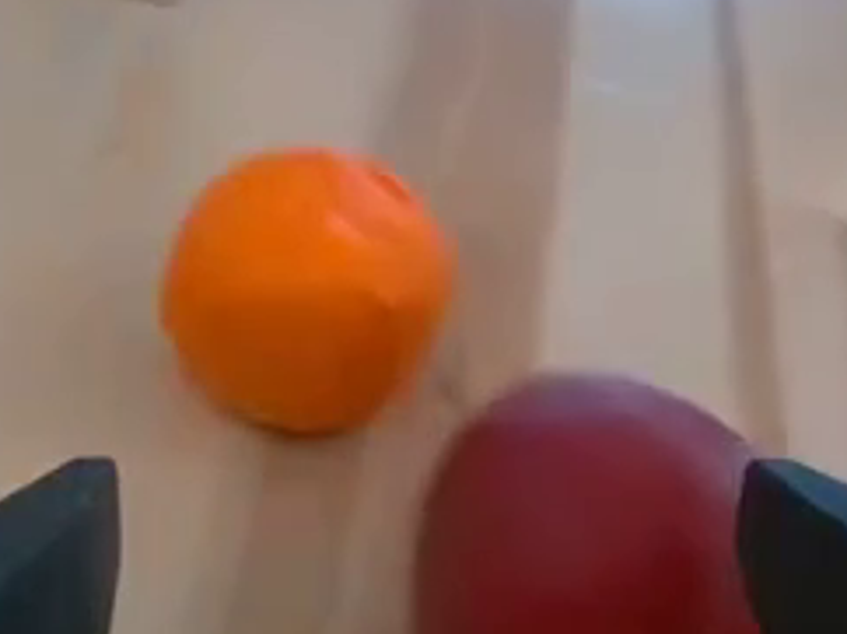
Imagine arms parked at each side of the frame. Which arm, left or right, would need to stretch more to reach the pomegranate?
left
The gripper is over the pomegranate and must go to the orange seen at (x=309, y=292). Which way across the image should it move, right or left?
left
